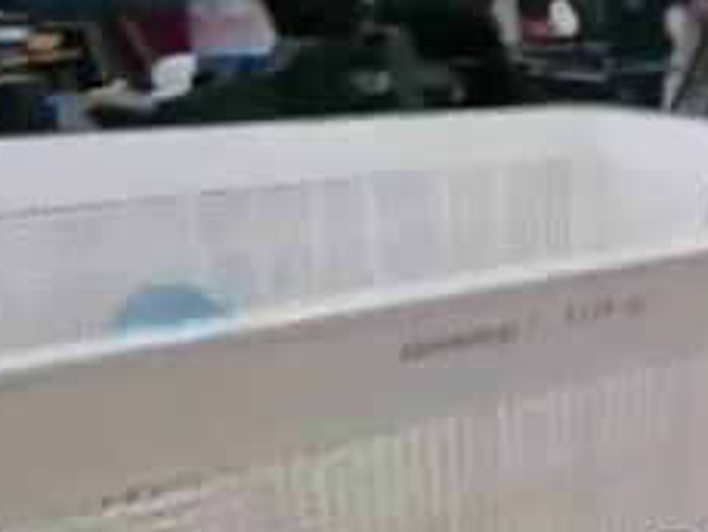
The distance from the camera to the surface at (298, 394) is 17.9 cm.
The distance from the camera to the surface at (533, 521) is 21.0 cm.
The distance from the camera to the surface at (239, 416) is 17.6 cm.
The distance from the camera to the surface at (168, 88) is 138.4 cm.
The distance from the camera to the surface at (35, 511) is 16.6 cm.
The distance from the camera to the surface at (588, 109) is 53.2 cm.
